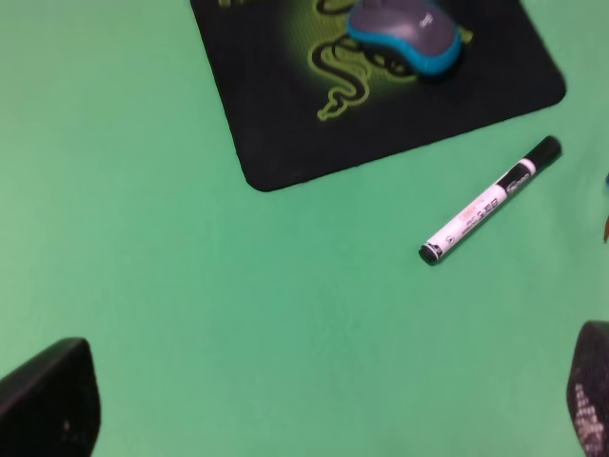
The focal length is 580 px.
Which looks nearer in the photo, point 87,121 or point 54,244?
point 54,244

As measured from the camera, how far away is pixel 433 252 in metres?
0.425

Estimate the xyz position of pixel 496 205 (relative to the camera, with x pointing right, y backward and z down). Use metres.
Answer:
(0.146, -0.440, -0.015)

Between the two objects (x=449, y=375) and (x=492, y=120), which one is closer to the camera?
(x=449, y=375)

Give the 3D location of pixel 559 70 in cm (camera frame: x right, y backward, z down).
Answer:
(21.5, -49.1, -13.0)

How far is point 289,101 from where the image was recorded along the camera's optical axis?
1.575 feet

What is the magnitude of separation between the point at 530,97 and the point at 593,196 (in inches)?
3.76

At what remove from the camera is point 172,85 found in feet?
1.600

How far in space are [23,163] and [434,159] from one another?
1.073ft

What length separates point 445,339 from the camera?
1.376 ft

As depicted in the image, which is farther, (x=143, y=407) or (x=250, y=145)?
(x=250, y=145)

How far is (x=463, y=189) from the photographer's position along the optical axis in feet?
1.498

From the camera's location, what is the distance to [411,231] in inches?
17.54

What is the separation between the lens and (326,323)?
423mm

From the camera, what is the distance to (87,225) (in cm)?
44.6

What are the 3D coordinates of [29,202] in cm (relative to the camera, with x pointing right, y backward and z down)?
(-21.2, -45.2, -1.8)

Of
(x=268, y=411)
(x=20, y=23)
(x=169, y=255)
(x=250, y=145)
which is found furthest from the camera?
(x=20, y=23)

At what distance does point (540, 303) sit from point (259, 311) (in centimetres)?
20.6

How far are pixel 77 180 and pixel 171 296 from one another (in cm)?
12.3

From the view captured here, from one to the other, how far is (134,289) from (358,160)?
19.9cm

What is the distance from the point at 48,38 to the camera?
503 mm

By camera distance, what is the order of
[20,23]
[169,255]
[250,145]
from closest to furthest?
[169,255] → [250,145] → [20,23]

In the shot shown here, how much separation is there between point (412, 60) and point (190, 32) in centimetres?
19.2
